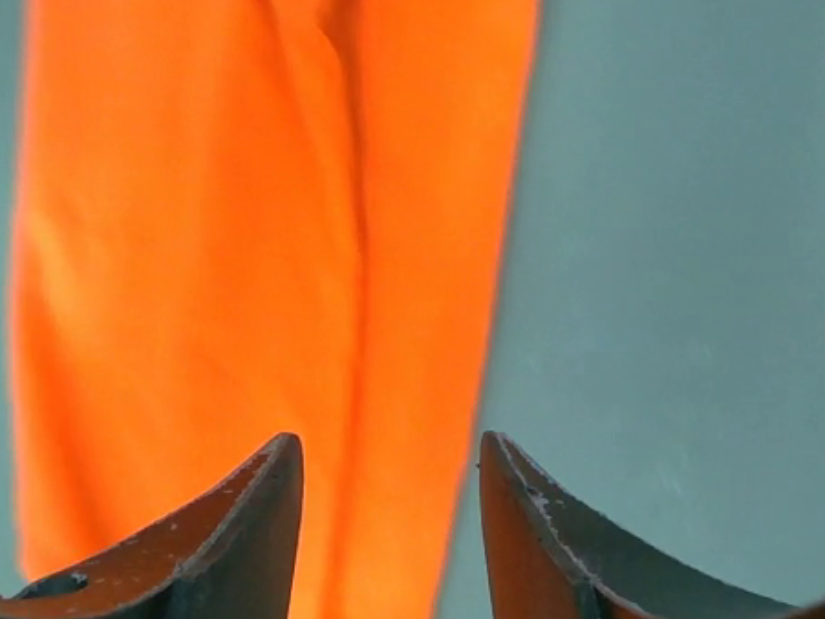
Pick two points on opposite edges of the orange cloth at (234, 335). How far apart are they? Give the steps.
Physical size ≈ 18.2 cm
Endpoints: (13, 324), (483, 348)
Apparent size = √((483 - 13)² + (348 - 324)²) = 471 px
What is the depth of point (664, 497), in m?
0.255
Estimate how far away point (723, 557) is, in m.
0.255
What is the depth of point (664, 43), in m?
0.242
